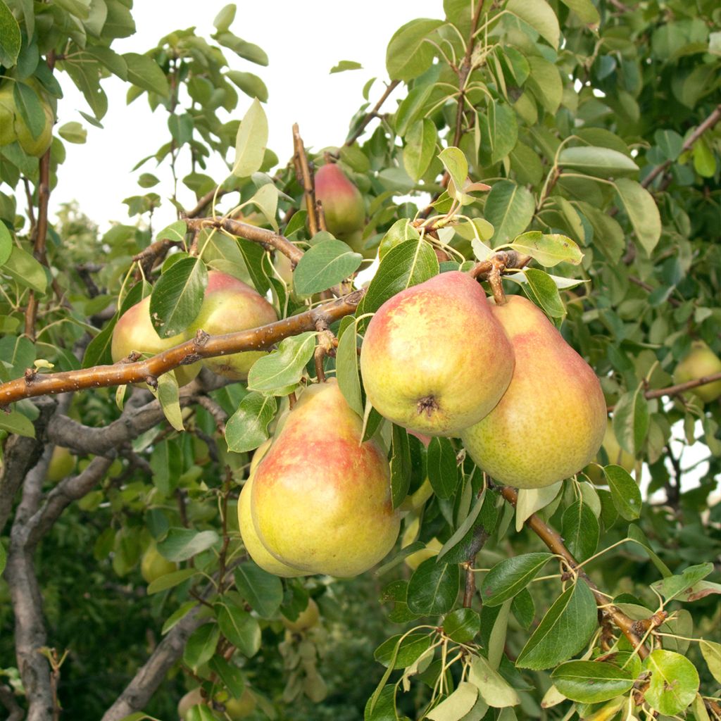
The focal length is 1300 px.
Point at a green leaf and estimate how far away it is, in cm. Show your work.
Location: (349, 367)
Opposite edges: (351, 319), (361, 417)
Apparent size = √((361 - 351)² + (417 - 319)²) = 99 px
Physical size ≈ 4.9 cm
Depth = focal length × physical size / apparent size = 1300 × 4.9 / 99 = 64.3 cm
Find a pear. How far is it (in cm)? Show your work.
Location: (538, 407)
Opposite edges: (534, 487), (541, 311)
Apparent size = √((541 - 534)² + (487 - 311)²) = 176 px
Physical size ≈ 8.4 cm
Depth = focal length × physical size / apparent size = 1300 × 8.4 / 176 = 62.0 cm
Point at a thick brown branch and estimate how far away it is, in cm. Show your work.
Location: (573, 565)
Opposite edges: (504, 486), (647, 655)
Apparent size = √((647 - 504)² + (655 - 486)²) = 221 px
Physical size ≈ 11.9 cm
Depth = focal length × physical size / apparent size = 1300 × 11.9 / 221 = 70.0 cm
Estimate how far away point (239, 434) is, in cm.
67.7
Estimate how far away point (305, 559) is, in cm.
64.9
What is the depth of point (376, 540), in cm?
65.8
